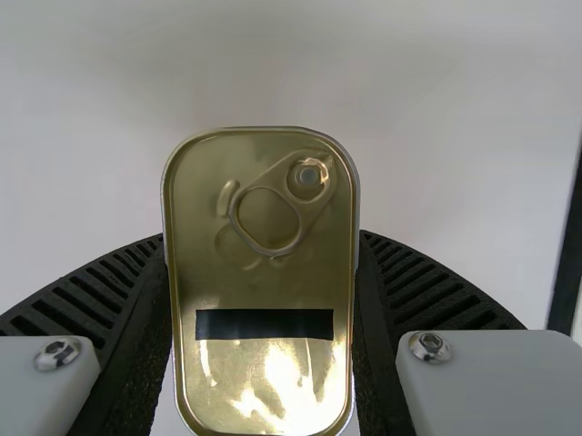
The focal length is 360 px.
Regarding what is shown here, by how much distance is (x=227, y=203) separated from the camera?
9.9 cm

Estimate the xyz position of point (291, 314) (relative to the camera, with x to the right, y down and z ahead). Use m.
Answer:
(0.000, 0.028, 0.103)

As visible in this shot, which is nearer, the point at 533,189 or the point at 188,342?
the point at 188,342

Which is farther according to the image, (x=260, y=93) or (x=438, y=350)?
(x=260, y=93)

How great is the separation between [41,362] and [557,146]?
0.262 meters

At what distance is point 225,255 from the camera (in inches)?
3.98

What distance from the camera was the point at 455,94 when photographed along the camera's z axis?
0.209m

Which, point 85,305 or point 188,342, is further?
point 188,342

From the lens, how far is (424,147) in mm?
212

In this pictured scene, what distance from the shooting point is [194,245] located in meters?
0.101

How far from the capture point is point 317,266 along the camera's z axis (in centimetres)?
10.1

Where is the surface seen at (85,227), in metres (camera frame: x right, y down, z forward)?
(-0.127, 0.006, 0.219)

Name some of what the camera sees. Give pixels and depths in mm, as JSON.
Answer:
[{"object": "gold tin", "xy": [264, 291], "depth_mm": 102}]

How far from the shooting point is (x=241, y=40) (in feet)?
0.675

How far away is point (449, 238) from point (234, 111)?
15.1cm

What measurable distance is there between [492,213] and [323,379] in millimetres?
168

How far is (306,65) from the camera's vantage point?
20.7 cm
